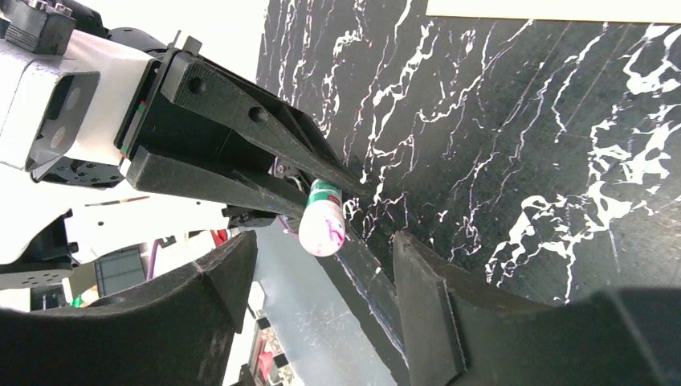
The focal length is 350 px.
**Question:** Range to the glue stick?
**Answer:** It's about 153 mm away.

